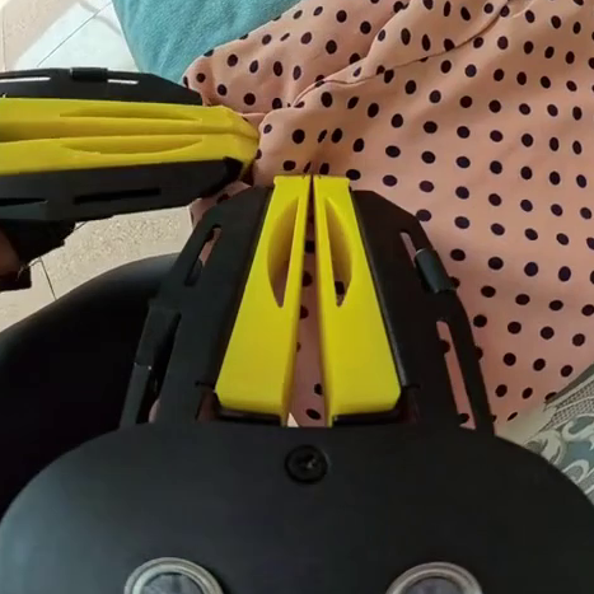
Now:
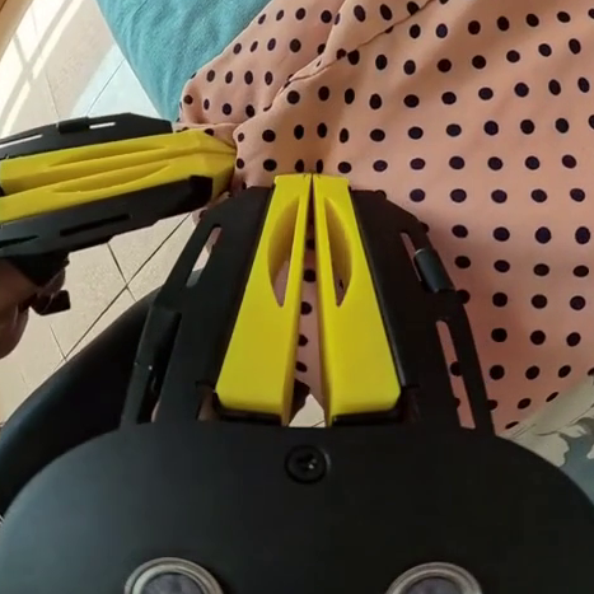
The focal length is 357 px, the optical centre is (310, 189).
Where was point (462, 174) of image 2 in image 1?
[466, 204]
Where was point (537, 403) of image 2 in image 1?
[500, 421]
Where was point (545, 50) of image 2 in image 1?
[552, 110]
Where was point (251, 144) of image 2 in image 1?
[276, 138]
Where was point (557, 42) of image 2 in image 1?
[563, 106]
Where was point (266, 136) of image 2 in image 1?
[296, 135]
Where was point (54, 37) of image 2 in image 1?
out of view
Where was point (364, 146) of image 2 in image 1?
[380, 160]
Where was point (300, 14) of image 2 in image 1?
[341, 17]
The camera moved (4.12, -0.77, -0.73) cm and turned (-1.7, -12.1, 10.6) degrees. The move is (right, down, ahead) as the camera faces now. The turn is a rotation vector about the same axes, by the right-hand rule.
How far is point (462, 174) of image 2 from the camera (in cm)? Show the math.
Match in image 1: (466, 204)
Lens distortion: too large to triangulate
Depth by eye ≈ 15.4 cm
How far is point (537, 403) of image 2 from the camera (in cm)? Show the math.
Match in image 1: (500, 421)
Lens distortion: too large to triangulate
Depth by eye ≈ 13.4 cm
